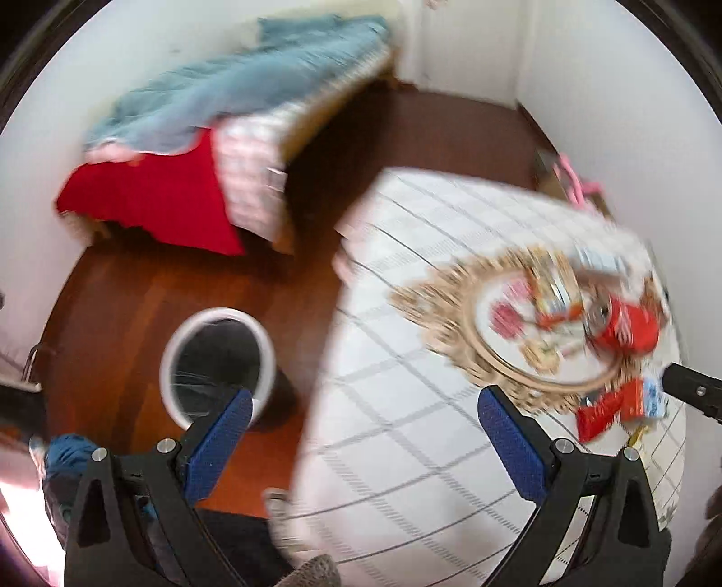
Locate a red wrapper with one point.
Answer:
(604, 413)

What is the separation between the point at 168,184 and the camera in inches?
24.52

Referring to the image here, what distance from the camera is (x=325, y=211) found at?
1016mm

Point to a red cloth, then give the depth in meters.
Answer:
(153,203), 0.695 meters

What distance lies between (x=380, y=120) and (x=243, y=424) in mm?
1841

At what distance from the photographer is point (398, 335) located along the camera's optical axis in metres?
0.277

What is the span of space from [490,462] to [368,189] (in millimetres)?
1079

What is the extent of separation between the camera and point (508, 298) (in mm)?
291

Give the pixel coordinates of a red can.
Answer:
[627, 325]

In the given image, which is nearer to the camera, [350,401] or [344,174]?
[350,401]

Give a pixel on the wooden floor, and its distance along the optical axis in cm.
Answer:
(136,294), 87.8 cm

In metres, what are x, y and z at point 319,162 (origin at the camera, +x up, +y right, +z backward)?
(0.698, -0.215, -1.212)

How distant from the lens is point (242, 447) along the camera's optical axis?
0.605 metres

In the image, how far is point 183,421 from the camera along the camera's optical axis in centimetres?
38.8

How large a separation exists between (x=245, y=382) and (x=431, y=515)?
59.5 cm

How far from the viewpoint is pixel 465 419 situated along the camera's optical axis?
230mm

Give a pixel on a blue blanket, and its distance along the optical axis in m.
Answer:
(226, 94), 0.445 m

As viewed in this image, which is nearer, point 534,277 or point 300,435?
point 534,277

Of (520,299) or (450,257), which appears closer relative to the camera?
(520,299)

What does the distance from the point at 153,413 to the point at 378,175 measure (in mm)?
1273

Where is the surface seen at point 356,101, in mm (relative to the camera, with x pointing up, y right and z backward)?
(1553, -50, -1690)

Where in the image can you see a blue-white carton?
(654, 399)

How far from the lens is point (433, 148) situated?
4.131ft
